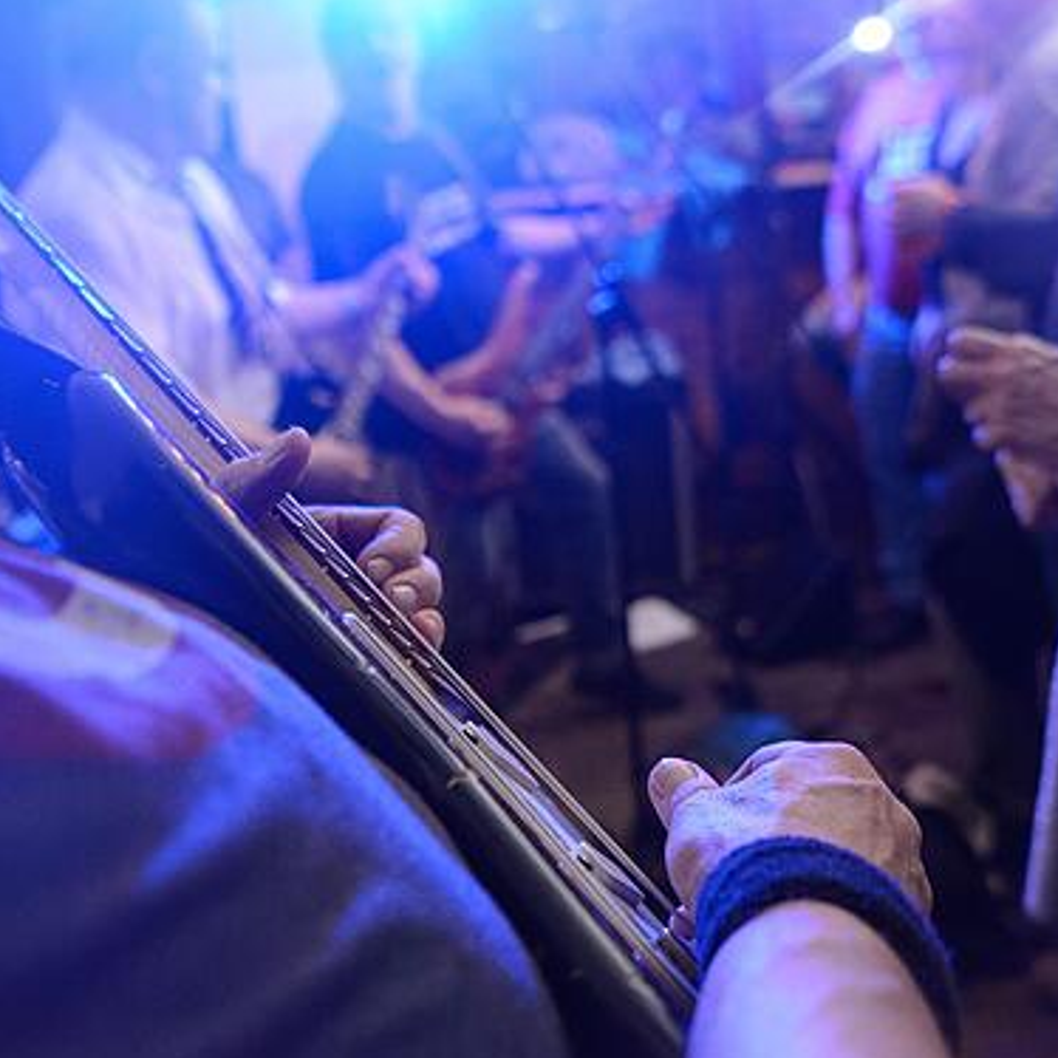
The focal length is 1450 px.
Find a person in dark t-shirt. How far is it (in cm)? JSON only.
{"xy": [462, 329], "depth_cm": 313.3}
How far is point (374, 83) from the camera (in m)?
3.17
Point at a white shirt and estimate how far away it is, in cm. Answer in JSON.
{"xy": [159, 264], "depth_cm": 226.1}
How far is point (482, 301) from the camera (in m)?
3.17
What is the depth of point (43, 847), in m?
0.68
